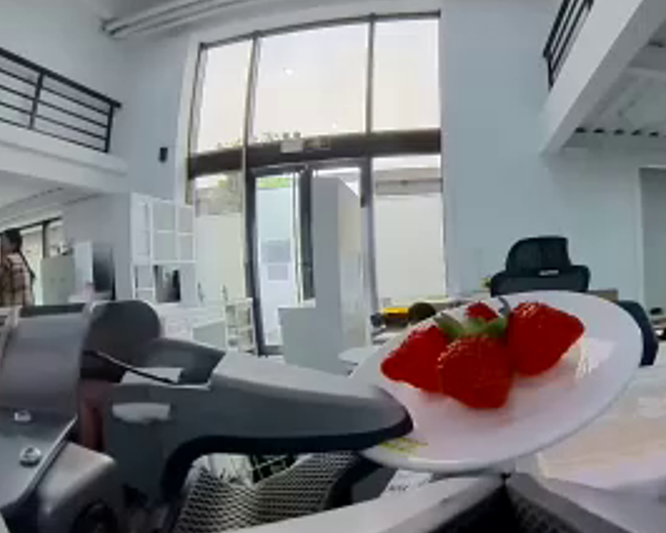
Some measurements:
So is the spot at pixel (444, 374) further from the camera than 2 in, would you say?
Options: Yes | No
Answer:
Yes
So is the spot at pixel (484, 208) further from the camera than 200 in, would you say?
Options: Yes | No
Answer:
No
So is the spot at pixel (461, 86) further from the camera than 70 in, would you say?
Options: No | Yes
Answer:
Yes
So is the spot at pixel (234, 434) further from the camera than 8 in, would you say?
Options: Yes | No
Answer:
No
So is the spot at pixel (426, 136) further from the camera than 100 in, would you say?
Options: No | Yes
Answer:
Yes
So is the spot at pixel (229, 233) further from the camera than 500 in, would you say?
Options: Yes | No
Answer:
No
